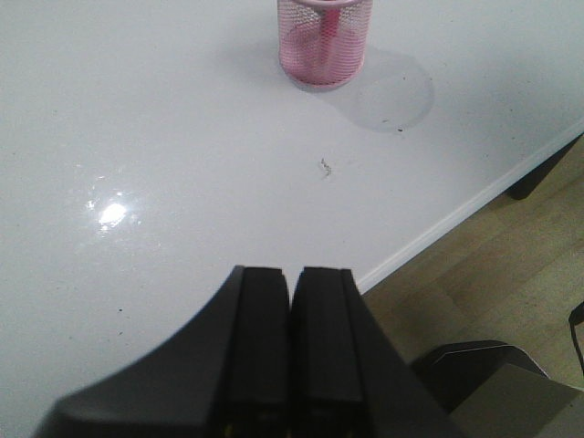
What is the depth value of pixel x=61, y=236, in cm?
35.9 cm

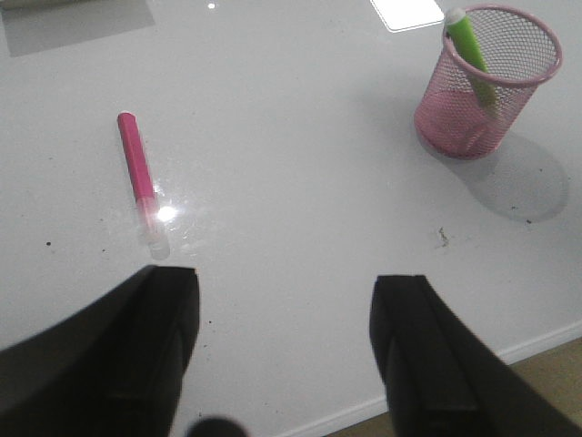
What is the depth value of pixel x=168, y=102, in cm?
43.2 cm

